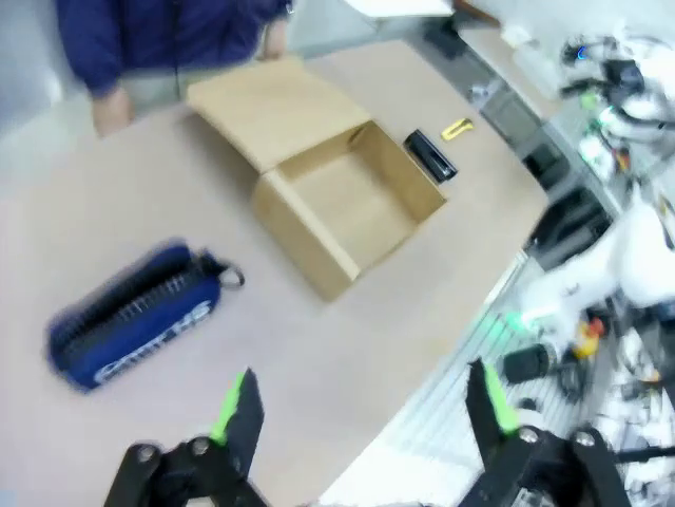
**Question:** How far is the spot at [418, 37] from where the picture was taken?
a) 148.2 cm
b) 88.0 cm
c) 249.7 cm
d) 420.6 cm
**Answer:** c

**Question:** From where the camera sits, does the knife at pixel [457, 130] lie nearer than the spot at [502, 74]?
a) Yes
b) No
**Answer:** a

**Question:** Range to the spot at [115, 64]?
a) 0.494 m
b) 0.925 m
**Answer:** a

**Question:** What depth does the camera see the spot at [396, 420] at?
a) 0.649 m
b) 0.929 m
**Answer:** a

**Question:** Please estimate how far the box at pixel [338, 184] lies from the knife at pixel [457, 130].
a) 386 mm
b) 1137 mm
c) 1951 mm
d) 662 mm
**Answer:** a

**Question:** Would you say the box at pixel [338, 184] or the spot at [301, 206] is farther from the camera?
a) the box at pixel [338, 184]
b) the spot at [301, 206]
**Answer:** a

